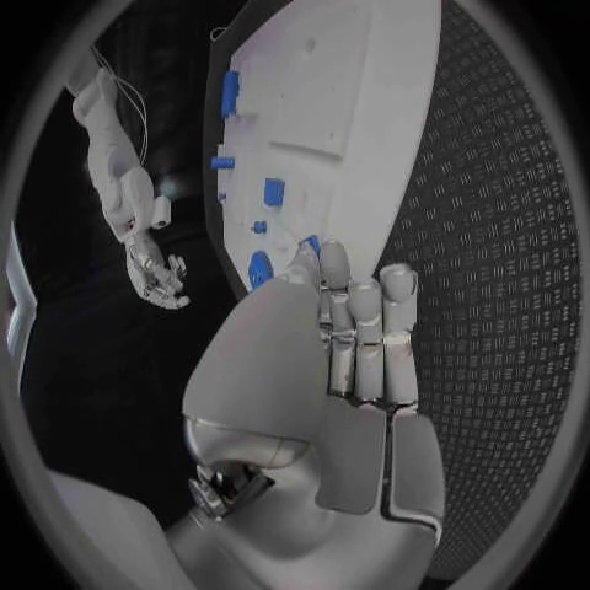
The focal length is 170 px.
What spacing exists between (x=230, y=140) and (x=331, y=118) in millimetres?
248

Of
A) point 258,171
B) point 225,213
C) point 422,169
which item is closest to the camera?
point 422,169

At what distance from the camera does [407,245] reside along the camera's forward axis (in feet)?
0.303

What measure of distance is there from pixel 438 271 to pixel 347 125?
100mm

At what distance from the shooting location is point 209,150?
38.6cm

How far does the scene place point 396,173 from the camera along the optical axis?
8.3 cm

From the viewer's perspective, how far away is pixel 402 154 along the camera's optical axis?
0.076 meters

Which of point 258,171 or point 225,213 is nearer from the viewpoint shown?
point 258,171

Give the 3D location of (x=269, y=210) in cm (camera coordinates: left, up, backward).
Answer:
(3.3, 8.4, -19.3)

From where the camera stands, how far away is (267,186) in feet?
0.490

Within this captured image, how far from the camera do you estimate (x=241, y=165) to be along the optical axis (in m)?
0.221

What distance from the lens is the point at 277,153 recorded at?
0.157 metres

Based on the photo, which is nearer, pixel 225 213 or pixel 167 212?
pixel 167 212

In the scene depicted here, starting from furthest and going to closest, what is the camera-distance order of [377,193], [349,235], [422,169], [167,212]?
1. [167,212]
2. [349,235]
3. [377,193]
4. [422,169]

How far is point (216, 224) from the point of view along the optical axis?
1.439 feet

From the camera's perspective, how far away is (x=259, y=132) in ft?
0.567

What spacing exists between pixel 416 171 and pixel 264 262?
18.4 centimetres

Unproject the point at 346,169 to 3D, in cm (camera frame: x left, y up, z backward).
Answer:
(-3.7, 7.6, -10.7)

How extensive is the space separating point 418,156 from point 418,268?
57 millimetres

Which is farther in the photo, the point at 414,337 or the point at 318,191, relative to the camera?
the point at 318,191

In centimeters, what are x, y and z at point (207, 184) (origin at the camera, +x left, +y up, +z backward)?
(30.3, 30.1, -46.6)

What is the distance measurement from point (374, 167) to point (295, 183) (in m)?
0.077

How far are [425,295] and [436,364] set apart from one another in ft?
0.137
